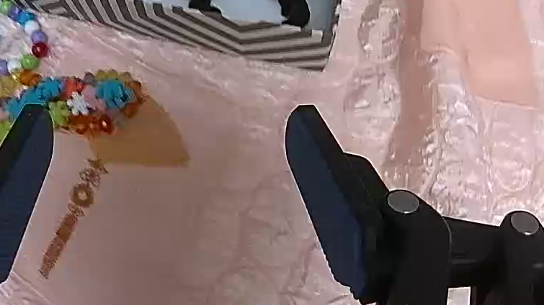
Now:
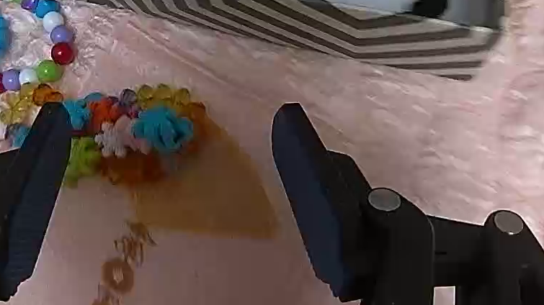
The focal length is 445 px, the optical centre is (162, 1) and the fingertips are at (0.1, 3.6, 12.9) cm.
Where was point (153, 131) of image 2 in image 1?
[109, 93]
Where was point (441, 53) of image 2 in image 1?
[296, 49]
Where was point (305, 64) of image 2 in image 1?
[209, 59]
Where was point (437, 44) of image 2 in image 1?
[293, 42]
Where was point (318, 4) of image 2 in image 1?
[217, 17]
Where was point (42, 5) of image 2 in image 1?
[24, 15]
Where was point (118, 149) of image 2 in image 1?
[83, 109]
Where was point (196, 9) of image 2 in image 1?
[137, 20]
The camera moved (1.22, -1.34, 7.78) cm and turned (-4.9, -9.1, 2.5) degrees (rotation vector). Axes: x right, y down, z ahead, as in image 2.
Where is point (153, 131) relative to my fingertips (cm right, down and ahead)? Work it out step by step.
Same point in image 1: (109, 93)
Lens distortion: small
With the camera's turn undone = (109, 93) rotated by (4.9, 9.1, -2.5) degrees = (183, 54)
Parallax in y = 54 - 131 = -77 px
Pixels from centre = 54 - 1 = 53 px
Depth = (focal length × move down - pixels from centre × move ahead) / parallax = (445 × (-1.34) - 53 × 7.78) / (-77) = (-596.3 - 412.34) / (-77) = -1008.64 / (-77) = 13.1 cm
Right of the camera = (x - centre x) × depth / focal length = (153 - 162) × 13.1 / 445 = -0.3 cm
Down from the camera = (y - centre y) × depth / focal length = (131 - 1) × 13.1 / 445 = 3.8 cm
From the fingertips = (right, down, depth) - fingertips = (-0.3, 3.8, 13.1) - (0.1, 3.6, 12.9) = (-0.4, 0.2, 0.2) cm
Between the fingers? yes
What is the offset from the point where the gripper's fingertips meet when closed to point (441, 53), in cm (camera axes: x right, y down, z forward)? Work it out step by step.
Same point in image 1: (296, 49)
Lens distortion: too large to triangulate
Depth ≈ 11.4 cm
Right of the camera ≈ 8.4 cm
Down from the camera ≈ 1.5 cm
From the fingertips = (right, down, depth) - fingertips = (8.4, 1.5, 11.4) - (0.1, 3.6, 12.9) = (8.3, -2.1, -1.5) cm
Between the fingers? no
